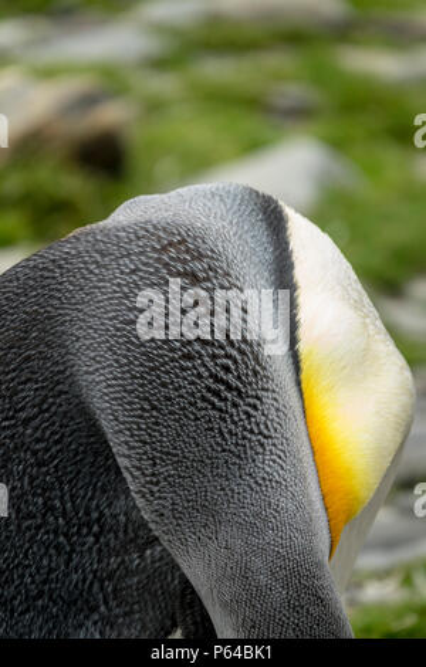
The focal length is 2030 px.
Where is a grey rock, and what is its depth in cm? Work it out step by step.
Position in the image: (288, 172)
Edges: (196, 178), (355, 171)
Apparent span = sqrt((355 - 196)^2 + (178 - 171)^2) = 159 px
Real span: about 28.0 cm
Distance = focal length * real span / apparent span = 2030 * 28.0 / 159 = 357.5 cm
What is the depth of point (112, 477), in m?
1.342
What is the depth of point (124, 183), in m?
3.691
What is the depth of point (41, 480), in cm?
133.9
